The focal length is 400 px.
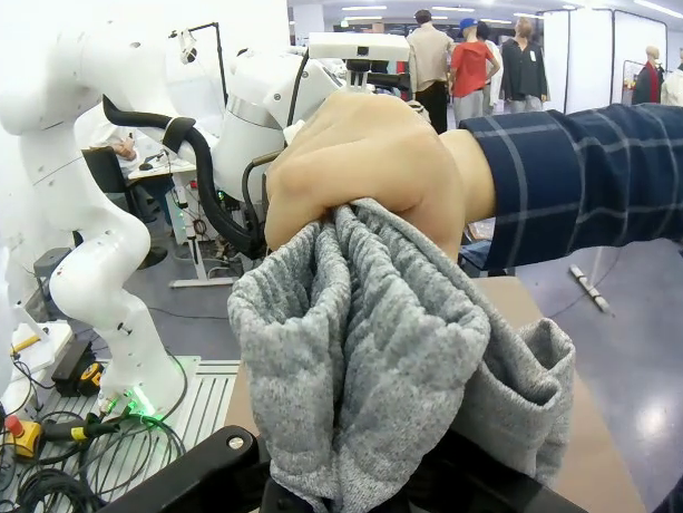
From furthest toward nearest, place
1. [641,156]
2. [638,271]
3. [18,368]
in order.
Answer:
[638,271] → [18,368] → [641,156]

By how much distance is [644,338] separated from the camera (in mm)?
1725

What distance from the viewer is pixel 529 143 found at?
214mm

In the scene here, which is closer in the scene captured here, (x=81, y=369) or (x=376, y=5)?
(x=81, y=369)

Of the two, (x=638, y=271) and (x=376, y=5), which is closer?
(x=638, y=271)

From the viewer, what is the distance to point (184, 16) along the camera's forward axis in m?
3.044

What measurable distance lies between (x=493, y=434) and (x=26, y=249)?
3225 mm

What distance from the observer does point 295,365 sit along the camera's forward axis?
7.2 centimetres

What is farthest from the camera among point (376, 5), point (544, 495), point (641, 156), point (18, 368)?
point (376, 5)

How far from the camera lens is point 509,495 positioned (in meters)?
0.072

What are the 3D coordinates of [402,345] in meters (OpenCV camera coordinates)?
(0.011, 0.016, 0.070)

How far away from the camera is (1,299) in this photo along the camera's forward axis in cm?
69.4

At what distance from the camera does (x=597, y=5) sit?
3.727 m

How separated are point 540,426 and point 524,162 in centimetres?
17.6

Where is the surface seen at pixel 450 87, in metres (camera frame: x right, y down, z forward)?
(1.037, -1.612, 3.549)

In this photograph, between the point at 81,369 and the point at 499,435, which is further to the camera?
the point at 81,369

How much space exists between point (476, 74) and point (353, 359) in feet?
12.937

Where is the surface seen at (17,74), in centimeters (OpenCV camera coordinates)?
(-46.3, -26.5, 40.1)

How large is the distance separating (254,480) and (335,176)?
100 millimetres

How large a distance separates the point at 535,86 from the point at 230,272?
11.568ft

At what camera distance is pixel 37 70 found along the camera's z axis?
1.381ft

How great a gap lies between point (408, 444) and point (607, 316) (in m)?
2.402

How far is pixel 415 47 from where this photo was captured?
356.7 cm
